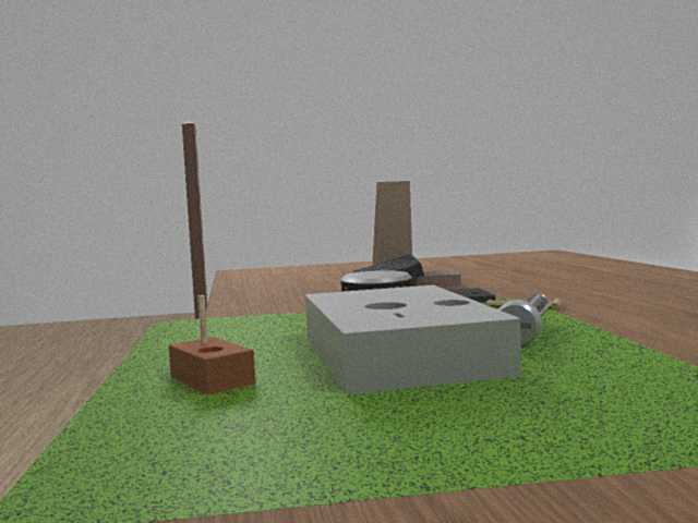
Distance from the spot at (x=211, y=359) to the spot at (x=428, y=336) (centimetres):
14.9 cm
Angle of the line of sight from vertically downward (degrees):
84°
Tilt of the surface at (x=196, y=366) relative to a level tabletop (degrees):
90°
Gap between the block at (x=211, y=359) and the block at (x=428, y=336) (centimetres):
5.7 cm
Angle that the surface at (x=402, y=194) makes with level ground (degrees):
90°
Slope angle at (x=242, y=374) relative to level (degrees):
90°
